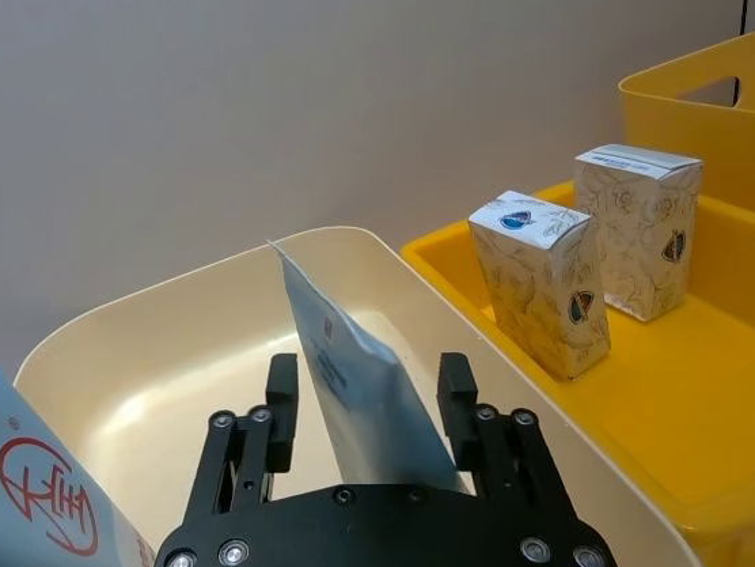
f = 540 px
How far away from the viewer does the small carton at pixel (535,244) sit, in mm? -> Roughly 268 mm.
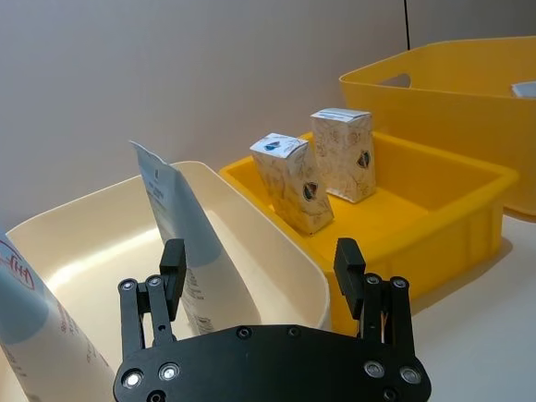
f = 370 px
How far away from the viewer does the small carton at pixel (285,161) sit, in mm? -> Roughly 340 mm.
